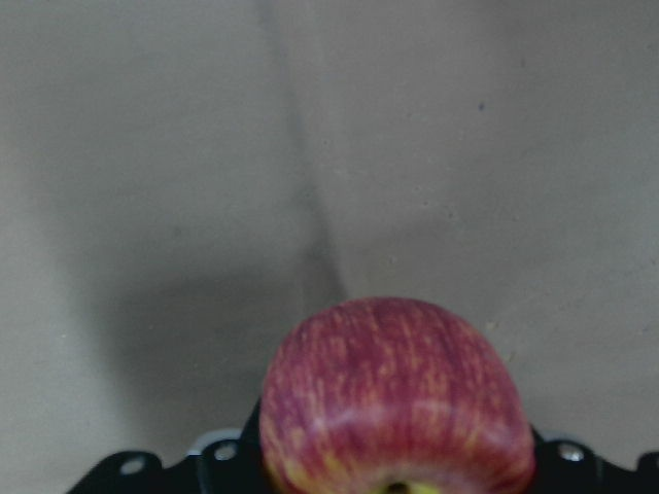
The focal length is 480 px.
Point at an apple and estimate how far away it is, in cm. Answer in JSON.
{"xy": [387, 398], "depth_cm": 10.2}
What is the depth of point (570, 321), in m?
0.174
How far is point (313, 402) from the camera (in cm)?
10.4
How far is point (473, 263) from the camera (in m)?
0.169
